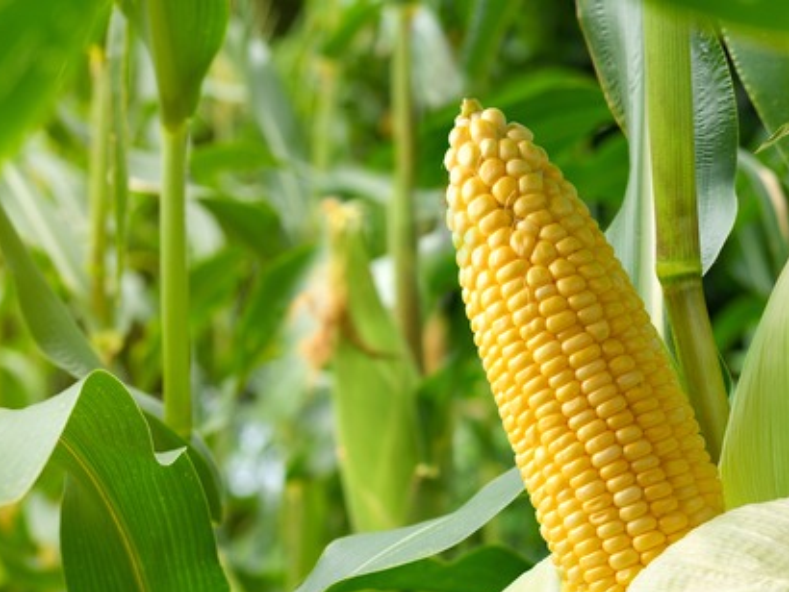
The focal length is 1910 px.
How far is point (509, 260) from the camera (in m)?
0.665
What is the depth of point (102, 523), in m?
0.729
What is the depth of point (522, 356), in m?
0.669
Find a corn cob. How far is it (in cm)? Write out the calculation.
Position in the image: (570, 366)
Edges: (474, 100), (643, 566)
Size in pixels = √((643 - 474)² + (566 - 100)²) = 496 px
Real size ≈ 17.2 cm
Depth = focal length · real size / size in pixels = 1910 · 17.2 / 496 = 66.2 cm
